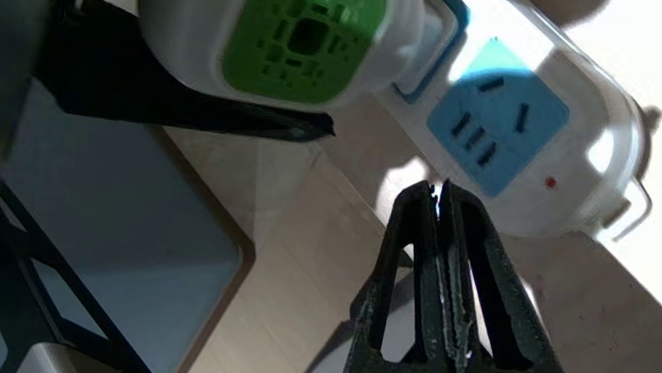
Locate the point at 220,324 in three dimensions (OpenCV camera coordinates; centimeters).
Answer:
(-28.6, 35.9, 141.5)

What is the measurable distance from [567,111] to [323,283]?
3.518 feet

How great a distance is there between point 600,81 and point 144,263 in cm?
126.6

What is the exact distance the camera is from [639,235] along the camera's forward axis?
0.490 ft

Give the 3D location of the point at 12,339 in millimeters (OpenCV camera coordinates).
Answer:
(-204, 99, 362)

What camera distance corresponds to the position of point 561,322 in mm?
165

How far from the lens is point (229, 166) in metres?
1.44

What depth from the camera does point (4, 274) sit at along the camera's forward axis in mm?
381

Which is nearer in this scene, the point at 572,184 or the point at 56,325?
the point at 572,184

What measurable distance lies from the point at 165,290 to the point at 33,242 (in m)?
0.95

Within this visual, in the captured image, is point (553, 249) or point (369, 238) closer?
point (553, 249)

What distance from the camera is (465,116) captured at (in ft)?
0.53

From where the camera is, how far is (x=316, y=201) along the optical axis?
4.010 ft

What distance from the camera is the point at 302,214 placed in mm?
1248

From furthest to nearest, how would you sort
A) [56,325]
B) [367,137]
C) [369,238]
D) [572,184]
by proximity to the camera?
[369,238], [56,325], [367,137], [572,184]

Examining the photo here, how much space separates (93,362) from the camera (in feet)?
1.11

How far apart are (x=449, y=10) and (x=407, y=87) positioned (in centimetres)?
2.6

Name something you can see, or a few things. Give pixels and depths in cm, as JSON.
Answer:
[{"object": "power strip", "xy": [520, 142], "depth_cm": 15.3}]
